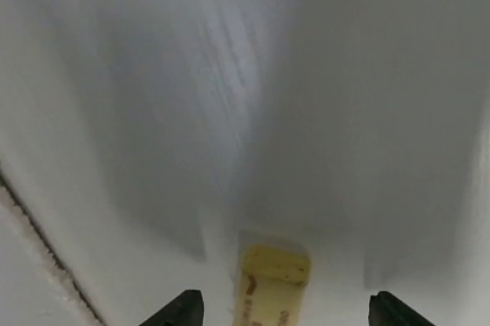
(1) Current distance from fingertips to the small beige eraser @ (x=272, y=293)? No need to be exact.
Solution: 4 millimetres
